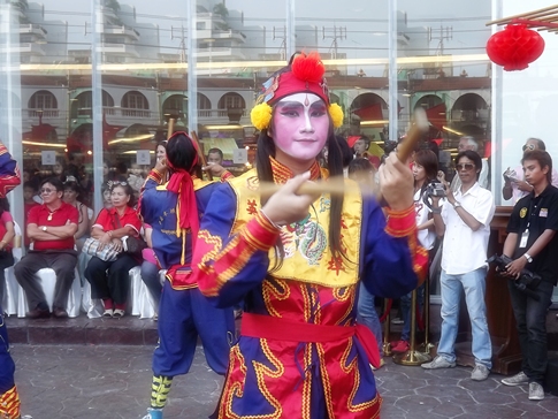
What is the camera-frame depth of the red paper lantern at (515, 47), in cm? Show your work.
Edges: (485, 47), (544, 47)
Physical size across the line of sight ≈ 36.2 cm
Size in the image = 544 - 485 = 59 px
Focal length ≈ 750 px
Depth = focal length × physical size / size in the image = 750 × 36.2 / 59 = 460.2 cm
